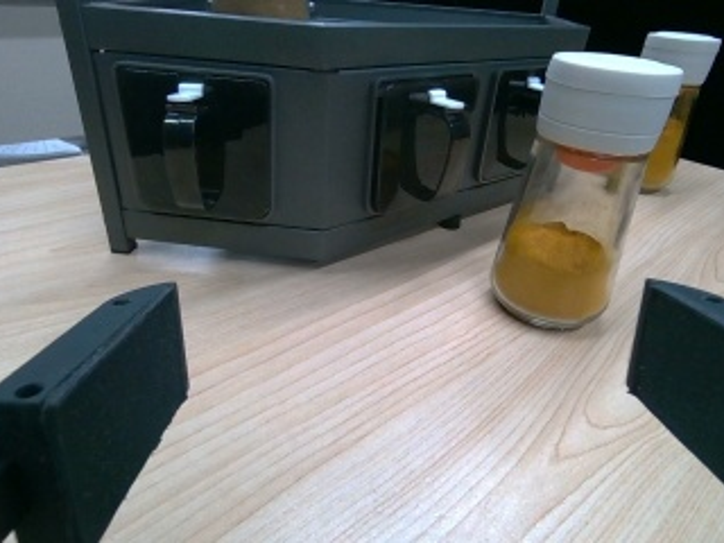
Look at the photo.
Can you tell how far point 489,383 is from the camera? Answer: 26 cm
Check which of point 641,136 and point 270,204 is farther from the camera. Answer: point 270,204
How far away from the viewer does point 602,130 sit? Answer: 25 cm
